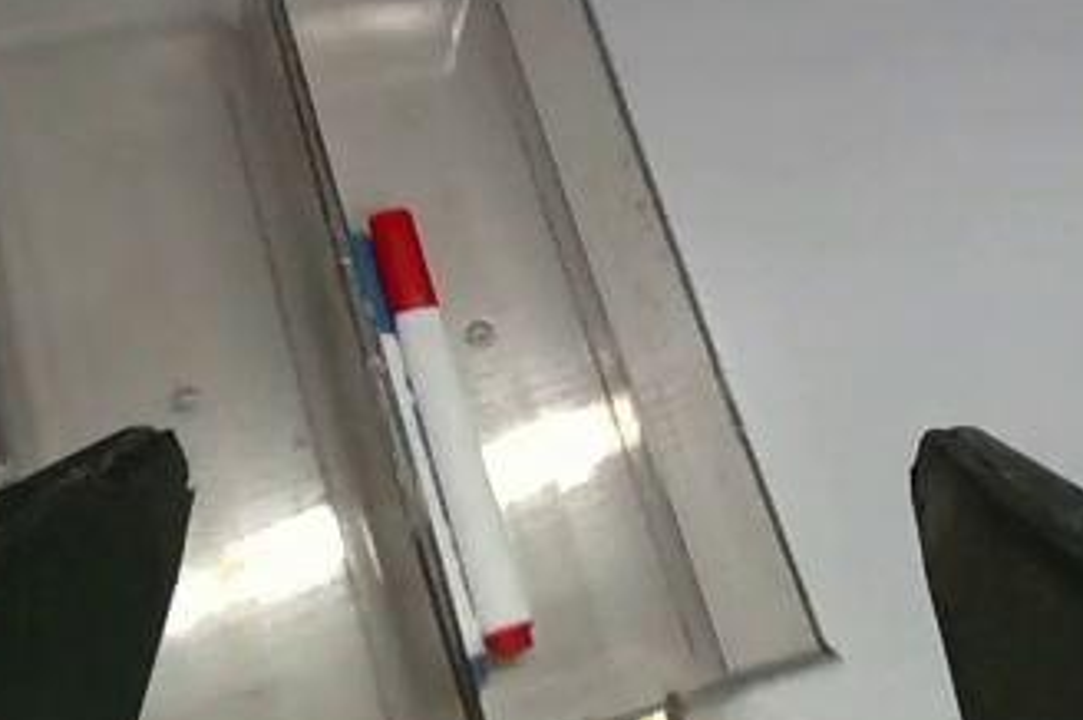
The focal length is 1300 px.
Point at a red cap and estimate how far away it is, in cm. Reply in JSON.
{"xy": [407, 285], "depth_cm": 35.5}
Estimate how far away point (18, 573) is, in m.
0.107
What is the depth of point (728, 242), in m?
0.398
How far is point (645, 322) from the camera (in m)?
0.375
